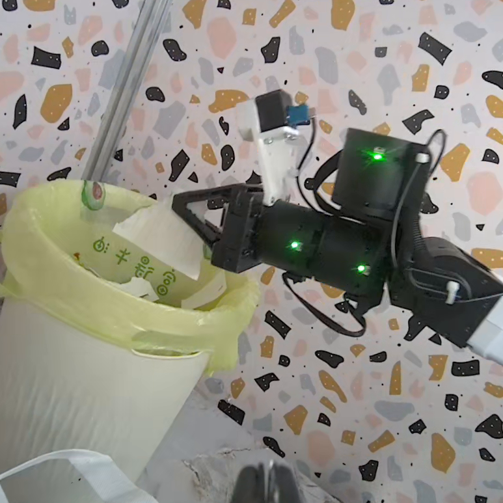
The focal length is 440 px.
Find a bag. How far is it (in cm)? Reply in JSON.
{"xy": [45, 252], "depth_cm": 39.0}
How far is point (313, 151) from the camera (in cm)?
72.6
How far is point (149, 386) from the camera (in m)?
0.442
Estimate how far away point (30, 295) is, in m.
0.402
